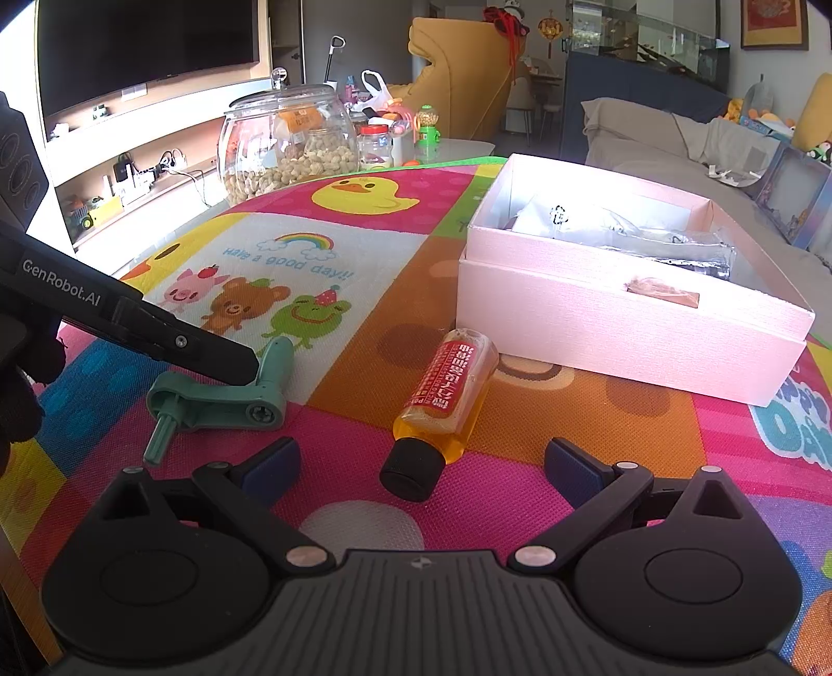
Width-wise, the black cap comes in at 20 millimeters.
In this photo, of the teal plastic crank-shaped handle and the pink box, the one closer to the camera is the teal plastic crank-shaped handle.
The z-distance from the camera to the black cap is 131 millimeters.
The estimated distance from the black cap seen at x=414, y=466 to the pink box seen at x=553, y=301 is 101 millimeters.
